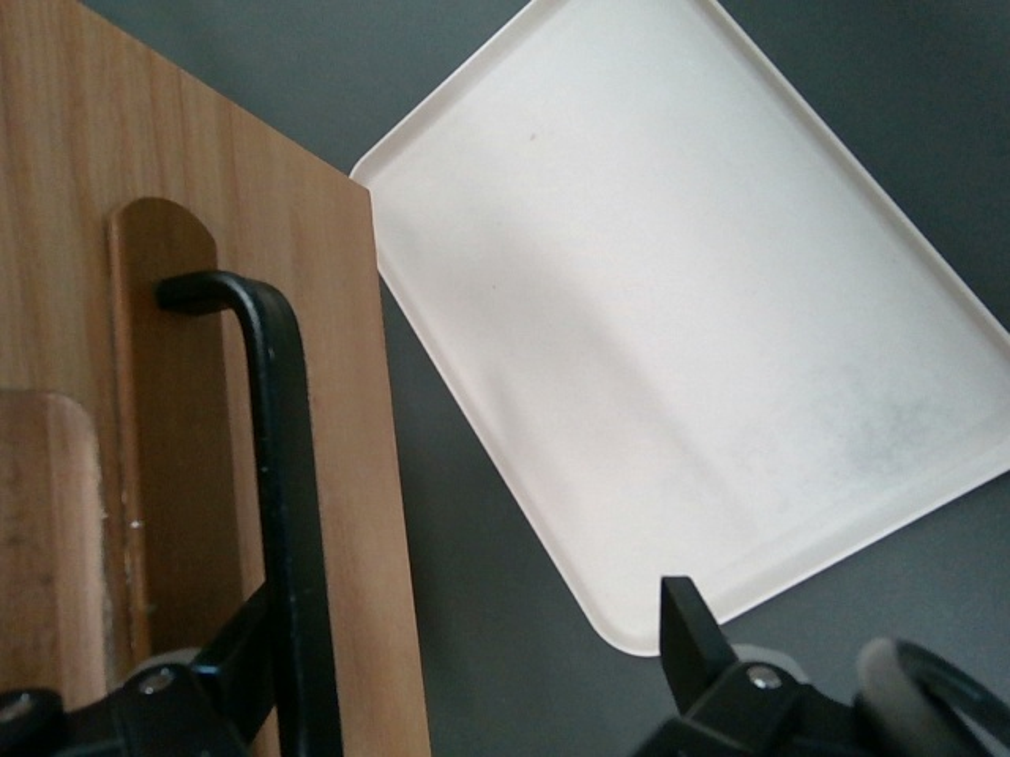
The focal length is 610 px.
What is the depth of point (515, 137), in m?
0.41
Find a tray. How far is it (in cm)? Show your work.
Position in the image: (720, 371)
Endpoints: (468, 415), (868, 177)
Apparent size = sqrt((868 - 468)**2 + (415 - 177)**2) = 465 px
Physical size ~ 27.3 cm
Distance = focal length * physical size / apparent size = 610 * 27.3 / 465 = 35.8 cm
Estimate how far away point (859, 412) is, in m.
0.33
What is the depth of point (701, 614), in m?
0.12
